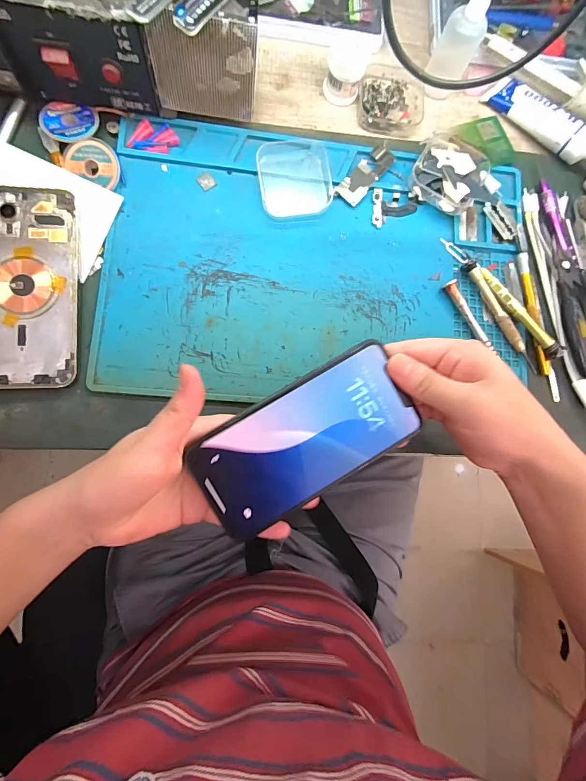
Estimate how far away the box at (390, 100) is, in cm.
36.9
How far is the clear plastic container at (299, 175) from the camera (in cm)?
34.0
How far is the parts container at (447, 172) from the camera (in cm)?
35.6
